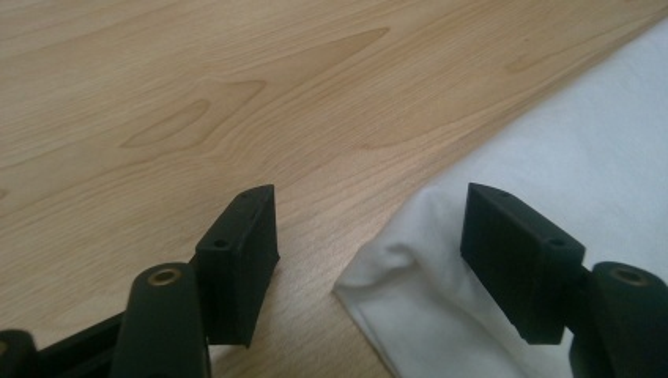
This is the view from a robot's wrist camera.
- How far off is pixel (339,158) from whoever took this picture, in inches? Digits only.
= 5.3
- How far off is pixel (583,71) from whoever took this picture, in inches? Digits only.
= 6.9
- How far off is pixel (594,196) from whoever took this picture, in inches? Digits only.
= 5.3
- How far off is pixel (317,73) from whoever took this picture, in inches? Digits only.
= 6.1
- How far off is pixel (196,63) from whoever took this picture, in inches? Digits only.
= 5.9
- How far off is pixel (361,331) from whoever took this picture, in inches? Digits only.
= 4.2
